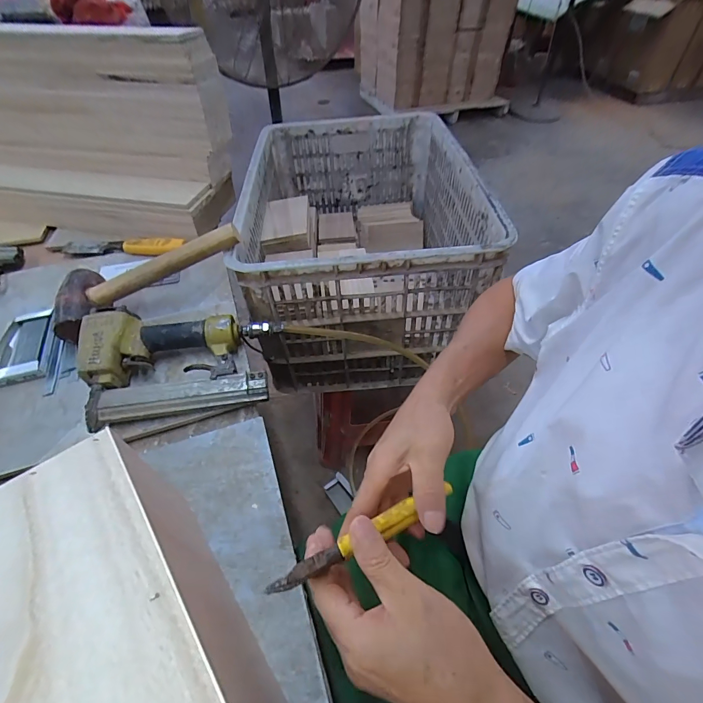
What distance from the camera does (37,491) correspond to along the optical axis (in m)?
0.248

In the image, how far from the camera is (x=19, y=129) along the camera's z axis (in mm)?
697

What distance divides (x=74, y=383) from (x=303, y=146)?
2.483ft

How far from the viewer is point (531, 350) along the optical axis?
0.359m

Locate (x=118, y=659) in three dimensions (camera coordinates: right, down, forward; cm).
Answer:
(-12.2, 16.1, 19.2)

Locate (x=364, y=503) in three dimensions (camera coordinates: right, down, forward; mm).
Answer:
(10, 117, 284)

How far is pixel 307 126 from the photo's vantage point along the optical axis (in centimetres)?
89.2

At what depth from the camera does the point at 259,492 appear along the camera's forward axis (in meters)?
0.408

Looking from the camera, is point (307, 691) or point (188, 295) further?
point (188, 295)

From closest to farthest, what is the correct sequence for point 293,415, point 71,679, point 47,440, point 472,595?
point 71,679, point 472,595, point 47,440, point 293,415

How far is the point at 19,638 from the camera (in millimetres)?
197

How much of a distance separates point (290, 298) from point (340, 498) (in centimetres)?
69.5

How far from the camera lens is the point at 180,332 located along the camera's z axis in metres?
0.497

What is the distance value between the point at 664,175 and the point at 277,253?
57.4 centimetres

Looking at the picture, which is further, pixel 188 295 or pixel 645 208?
pixel 188 295

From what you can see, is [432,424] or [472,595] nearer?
[432,424]

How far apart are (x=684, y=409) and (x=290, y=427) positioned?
109.3cm

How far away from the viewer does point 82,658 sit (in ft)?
0.631

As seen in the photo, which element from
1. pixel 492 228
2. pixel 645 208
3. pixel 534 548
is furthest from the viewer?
pixel 492 228

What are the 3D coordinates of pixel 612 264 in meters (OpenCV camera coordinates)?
(0.178, -0.060, 0.251)

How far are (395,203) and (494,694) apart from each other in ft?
3.397

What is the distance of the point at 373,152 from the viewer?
3.070ft

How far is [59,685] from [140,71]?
0.765m
